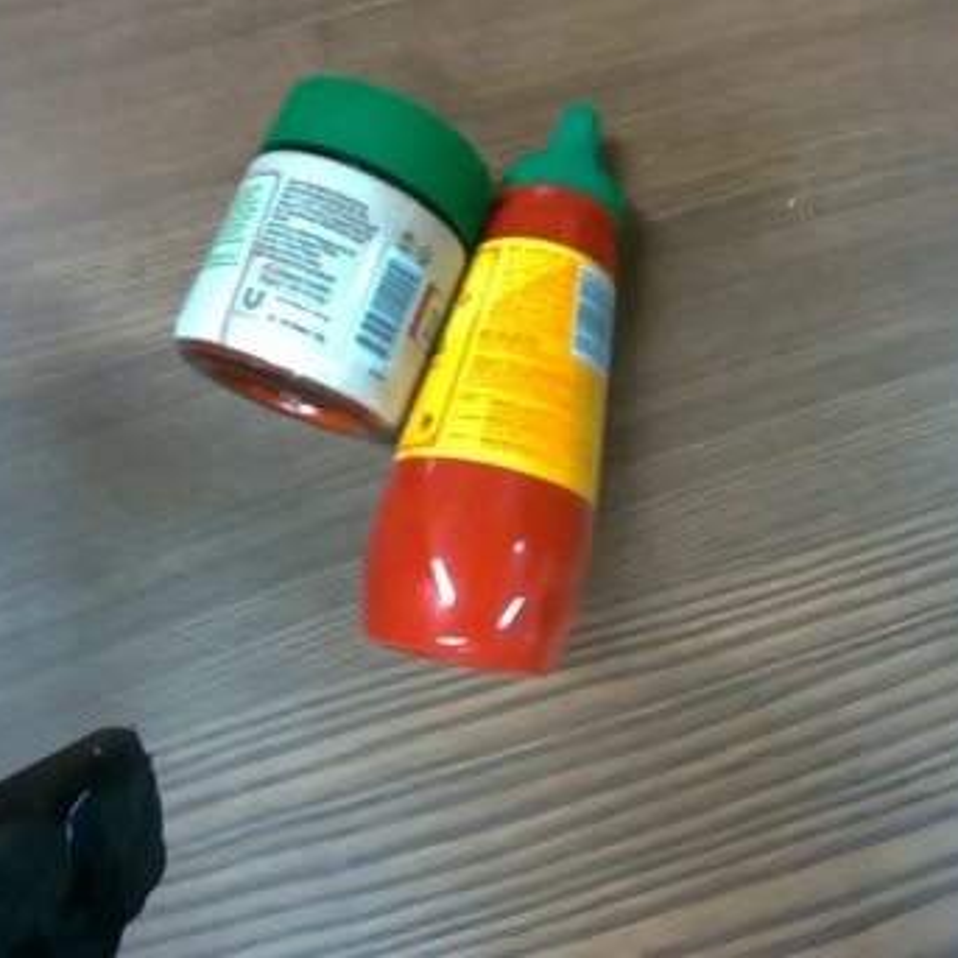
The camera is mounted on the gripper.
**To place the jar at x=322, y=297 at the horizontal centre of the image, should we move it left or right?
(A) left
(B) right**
(B) right

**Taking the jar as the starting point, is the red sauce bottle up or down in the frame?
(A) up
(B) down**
(B) down

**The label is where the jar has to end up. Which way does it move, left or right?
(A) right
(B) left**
(A) right

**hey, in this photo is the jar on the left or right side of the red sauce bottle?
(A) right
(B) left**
(B) left

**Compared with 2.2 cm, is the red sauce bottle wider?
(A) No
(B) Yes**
(B) Yes

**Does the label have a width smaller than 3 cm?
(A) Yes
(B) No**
(B) No

